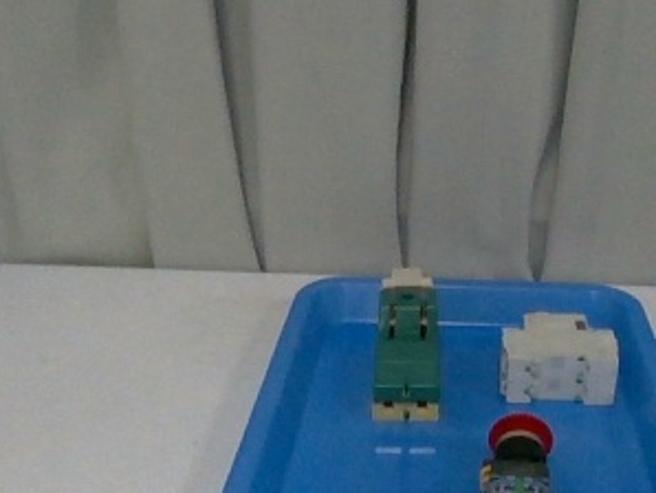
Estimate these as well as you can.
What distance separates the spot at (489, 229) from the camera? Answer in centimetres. It's about 70.9 cm away.
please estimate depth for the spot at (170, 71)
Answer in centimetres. Its depth is about 68.1 cm.
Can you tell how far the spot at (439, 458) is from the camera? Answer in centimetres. Approximately 52.1 cm.
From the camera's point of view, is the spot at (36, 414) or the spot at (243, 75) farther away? The spot at (243, 75).
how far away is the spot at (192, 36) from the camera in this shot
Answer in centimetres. 66.6 cm from the camera.
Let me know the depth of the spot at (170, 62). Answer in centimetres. The spot at (170, 62) sits about 67.8 cm away.
